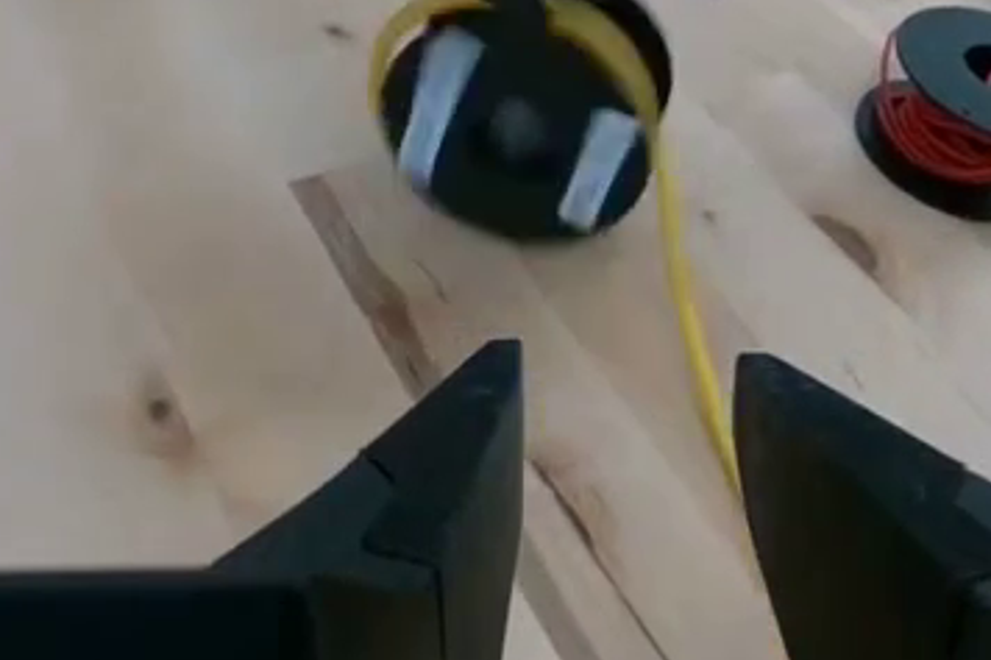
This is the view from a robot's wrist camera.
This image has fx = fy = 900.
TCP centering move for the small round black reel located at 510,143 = 0.8 in to the left, 0.1 in up.
